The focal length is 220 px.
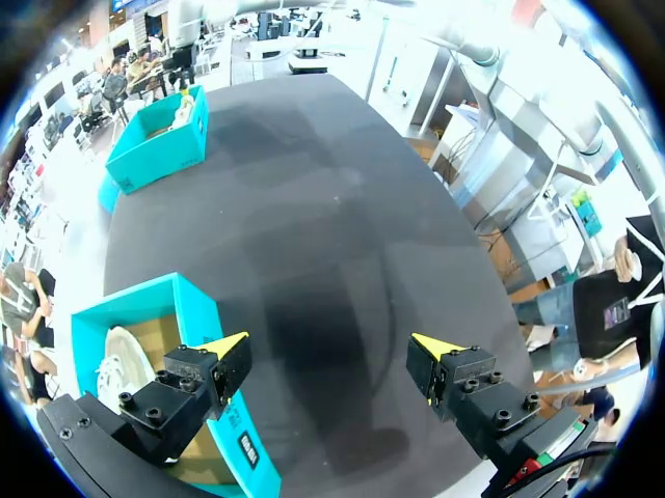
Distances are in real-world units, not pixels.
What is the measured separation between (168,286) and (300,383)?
0.255m

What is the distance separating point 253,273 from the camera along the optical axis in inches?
15.48

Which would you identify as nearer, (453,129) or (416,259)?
(416,259)

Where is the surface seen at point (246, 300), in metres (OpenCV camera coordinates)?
(-0.151, 0.083, 0.370)

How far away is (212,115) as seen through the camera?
63.6 centimetres

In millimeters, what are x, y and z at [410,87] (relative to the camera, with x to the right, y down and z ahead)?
(1097, -2280, 2220)

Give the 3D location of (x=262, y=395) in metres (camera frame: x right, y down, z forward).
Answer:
(-0.114, 0.236, 0.298)

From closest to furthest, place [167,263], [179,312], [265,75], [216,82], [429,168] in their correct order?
[179,312]
[167,263]
[429,168]
[216,82]
[265,75]

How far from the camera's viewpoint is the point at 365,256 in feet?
1.429

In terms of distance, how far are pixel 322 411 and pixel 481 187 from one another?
88.3 cm

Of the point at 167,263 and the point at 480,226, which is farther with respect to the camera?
the point at 480,226

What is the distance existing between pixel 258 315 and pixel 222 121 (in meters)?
0.686

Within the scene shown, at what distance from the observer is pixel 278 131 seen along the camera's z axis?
0.599m

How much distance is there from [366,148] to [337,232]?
0.320 metres

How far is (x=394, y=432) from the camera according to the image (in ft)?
0.939

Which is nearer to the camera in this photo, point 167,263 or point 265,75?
point 167,263

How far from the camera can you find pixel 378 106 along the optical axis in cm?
217.2

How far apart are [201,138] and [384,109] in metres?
2.402

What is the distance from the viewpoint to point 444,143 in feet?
3.935

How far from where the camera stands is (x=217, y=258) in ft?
1.301

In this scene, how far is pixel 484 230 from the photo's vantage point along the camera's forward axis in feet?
2.879

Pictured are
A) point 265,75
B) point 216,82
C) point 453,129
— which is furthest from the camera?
point 265,75

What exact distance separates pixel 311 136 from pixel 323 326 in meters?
0.536
